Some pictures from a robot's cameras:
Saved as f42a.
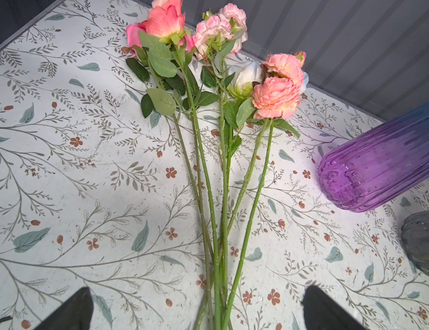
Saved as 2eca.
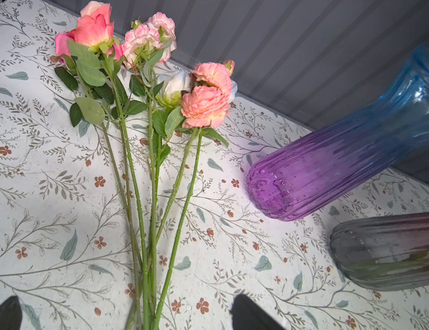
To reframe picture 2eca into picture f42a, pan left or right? Left.
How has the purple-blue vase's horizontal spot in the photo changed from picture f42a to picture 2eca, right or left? Left.
